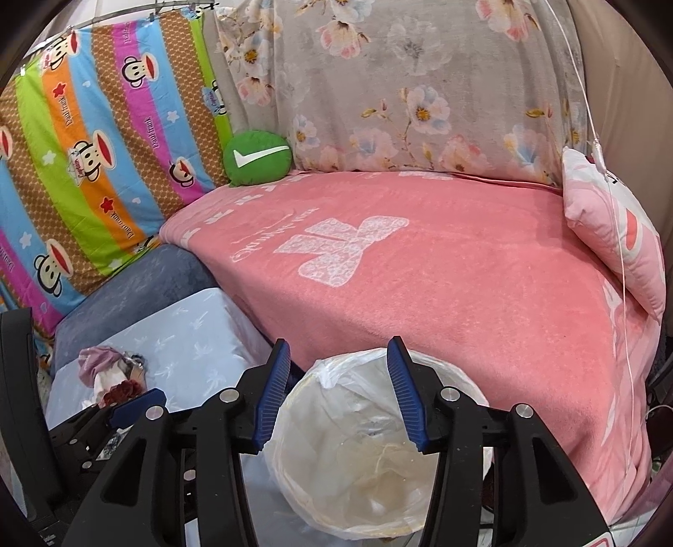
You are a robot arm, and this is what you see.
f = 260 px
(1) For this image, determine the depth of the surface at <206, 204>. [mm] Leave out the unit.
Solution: 1025
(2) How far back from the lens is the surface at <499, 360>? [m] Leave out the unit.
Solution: 0.265
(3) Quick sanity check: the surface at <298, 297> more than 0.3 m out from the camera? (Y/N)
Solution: Y
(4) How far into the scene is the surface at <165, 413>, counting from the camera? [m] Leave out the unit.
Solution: 0.064
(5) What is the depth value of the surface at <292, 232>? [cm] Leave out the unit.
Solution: 63.0
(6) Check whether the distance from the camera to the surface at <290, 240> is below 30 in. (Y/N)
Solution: Y
